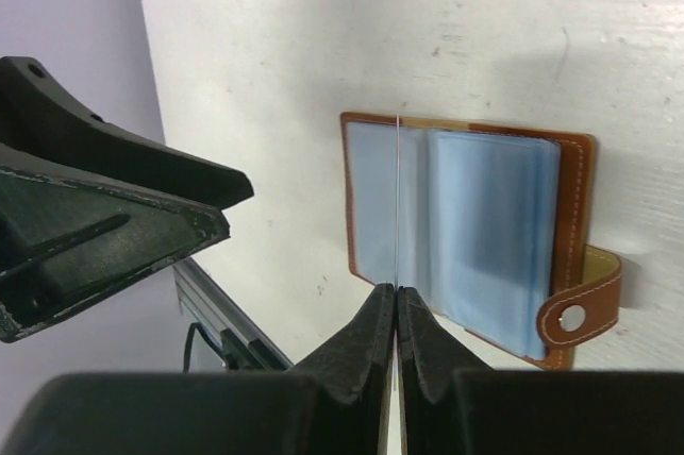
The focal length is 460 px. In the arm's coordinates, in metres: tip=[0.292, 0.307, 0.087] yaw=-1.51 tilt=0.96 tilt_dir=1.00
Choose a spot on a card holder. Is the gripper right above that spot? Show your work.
Card holder: at (484, 184)
Spot straight below the gripper: (522, 242)
Offset right in the picture ≈ -0.021 m
Offset up in the picture ≈ 0.021 m
Picture right, in the arm's axes = (cos(yaw), sin(yaw)) = (cos(-1.51), sin(-1.51)) = (0.061, -0.998)
Picture up, in the arm's axes = (-sin(yaw), cos(yaw)) = (0.998, 0.061)
Move = offset right × picture right + offset up × picture up = -0.021 × (0.061, -0.998) + 0.021 × (0.998, 0.061) = (0.020, 0.022) m
Goal = tip + move = (0.292, 0.307) + (0.020, 0.022) = (0.312, 0.329) m
Distance to move = √(0.020² + 0.022²) = 0.030 m
Lined up (within 0.02 m)? 0.030 ≥ 0.02, so no
